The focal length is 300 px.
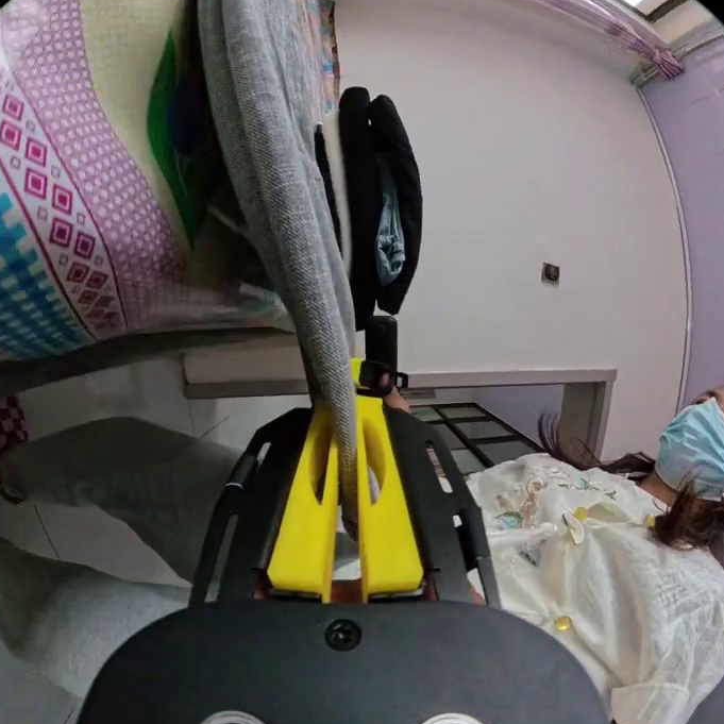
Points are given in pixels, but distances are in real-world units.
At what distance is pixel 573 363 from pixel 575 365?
0.017 meters

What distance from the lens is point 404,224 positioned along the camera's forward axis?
62.3 cm

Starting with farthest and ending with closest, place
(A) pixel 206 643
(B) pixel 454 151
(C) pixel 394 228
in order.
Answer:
(B) pixel 454 151 → (C) pixel 394 228 → (A) pixel 206 643

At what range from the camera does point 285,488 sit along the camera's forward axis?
0.078 metres

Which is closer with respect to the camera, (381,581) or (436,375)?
(381,581)

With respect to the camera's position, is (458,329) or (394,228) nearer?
(394,228)

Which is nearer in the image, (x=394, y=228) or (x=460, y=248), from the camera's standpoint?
(x=394, y=228)

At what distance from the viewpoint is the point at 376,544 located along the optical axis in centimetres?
6.4

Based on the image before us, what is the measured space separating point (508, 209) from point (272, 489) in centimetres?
130.5

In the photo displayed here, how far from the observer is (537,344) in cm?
111.9

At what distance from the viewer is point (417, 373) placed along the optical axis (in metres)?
1.080

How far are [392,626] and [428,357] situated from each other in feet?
3.571

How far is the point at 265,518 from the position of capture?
0.069 m

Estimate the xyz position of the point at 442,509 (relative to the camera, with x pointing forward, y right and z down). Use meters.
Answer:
(0.074, 0.023, 0.040)

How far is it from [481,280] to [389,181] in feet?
2.012

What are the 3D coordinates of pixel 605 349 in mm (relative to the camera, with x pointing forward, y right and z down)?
(1140, 1137, -102)

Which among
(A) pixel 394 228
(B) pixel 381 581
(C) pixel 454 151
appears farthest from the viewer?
(C) pixel 454 151

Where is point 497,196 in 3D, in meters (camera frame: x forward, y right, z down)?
(1.029, 0.523, -0.665)

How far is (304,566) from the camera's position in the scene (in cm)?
5.8

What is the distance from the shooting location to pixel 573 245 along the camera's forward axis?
1.061m

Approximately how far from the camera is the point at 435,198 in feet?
3.385

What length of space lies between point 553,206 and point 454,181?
1.455 ft

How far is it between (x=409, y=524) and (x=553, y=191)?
4.813ft
